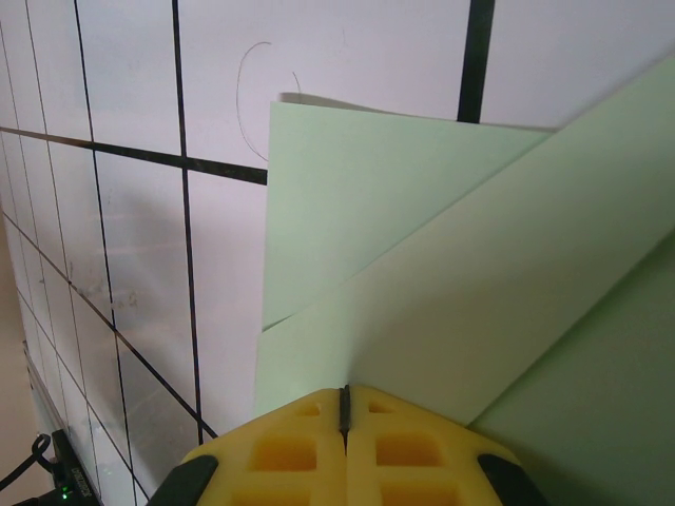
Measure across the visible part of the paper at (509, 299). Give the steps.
True size ≈ 2.7 cm
Opposite edges: (448, 210), (544, 350)
Size in pixels = √((544 − 448)² + (350 − 210)²) = 170 px
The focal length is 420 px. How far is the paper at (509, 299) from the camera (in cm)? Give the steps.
Depth = focal length × true size ÷ size in pixels = 420 × 2.7 ÷ 170 = 6.7 cm
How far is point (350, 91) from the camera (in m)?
0.080
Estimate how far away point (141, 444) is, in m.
0.233
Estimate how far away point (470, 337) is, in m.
0.072
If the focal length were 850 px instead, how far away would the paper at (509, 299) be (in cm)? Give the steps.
Depth = focal length × true size ÷ size in pixels = 850 × 2.7 ÷ 170 = 13.5 cm
